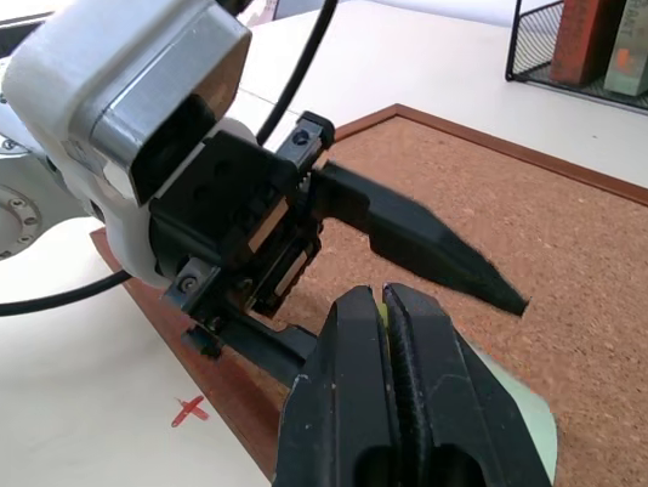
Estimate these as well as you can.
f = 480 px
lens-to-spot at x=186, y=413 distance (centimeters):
21.7
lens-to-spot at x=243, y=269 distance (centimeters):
14.4
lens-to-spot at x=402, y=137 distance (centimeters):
39.9
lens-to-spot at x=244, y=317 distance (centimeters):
14.4
